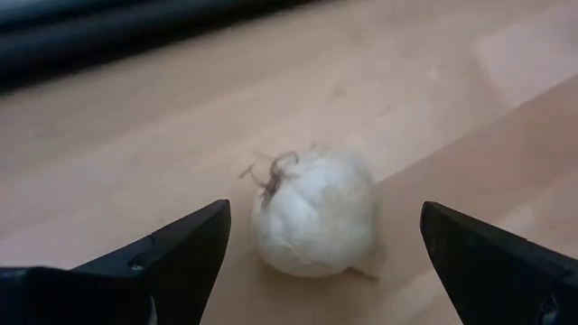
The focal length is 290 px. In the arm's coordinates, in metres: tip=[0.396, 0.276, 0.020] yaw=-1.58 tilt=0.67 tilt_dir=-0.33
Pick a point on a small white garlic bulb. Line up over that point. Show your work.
Small white garlic bulb: at (315, 212)
Where the gripper would land: (318, 216)
Error right in the picture: about -0.006 m
Error up in the picture: about -0.001 m
Picture right, in the arm's axes = (cos(yaw), sin(yaw)) = (cos(-1.58), sin(-1.58)) = (-0.009, -1.000)
Picture up, in the arm's axes = (-sin(yaw), cos(yaw)) = (1.000, -0.009)
Move = error right * picture right + error up * picture up = -0.006 * (-0.009, -1.000) + (-0.001) * (1.000, -0.009) = (-0.001, 0.006) m
Target = tip + move = (0.396, 0.276) + (-0.001, 0.006) = (0.395, 0.282) m
Distance to move = sqrt((-0.001)^2 + 0.006^2) = 0.006 m
Lined up before moving (within 0.02 m)? 0.006 < 0.02, so yes
